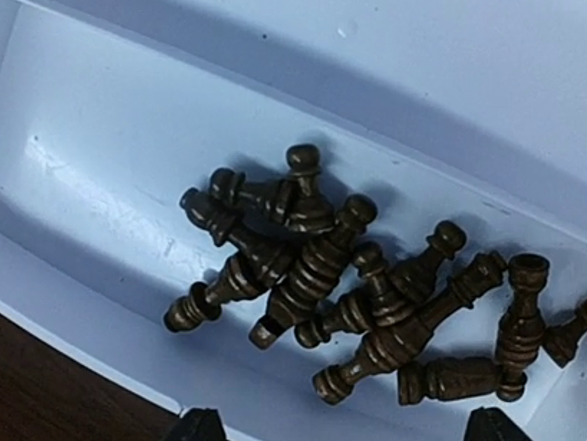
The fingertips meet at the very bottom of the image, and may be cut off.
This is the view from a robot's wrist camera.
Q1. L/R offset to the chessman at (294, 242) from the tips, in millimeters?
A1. Probably 16 mm left.

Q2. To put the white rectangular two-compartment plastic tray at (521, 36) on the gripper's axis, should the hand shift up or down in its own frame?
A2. It's up.

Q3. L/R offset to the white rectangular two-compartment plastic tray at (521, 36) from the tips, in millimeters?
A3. Probably 60 mm right.

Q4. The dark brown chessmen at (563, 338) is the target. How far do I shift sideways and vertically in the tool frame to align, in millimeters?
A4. The gripper should go 79 mm right and 28 mm down.

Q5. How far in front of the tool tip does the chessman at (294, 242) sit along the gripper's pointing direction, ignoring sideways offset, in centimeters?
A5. It's 7.6 cm.

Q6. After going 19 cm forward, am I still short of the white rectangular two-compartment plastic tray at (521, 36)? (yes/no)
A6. no

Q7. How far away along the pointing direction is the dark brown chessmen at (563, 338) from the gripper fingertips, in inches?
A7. 2.2 in or so.

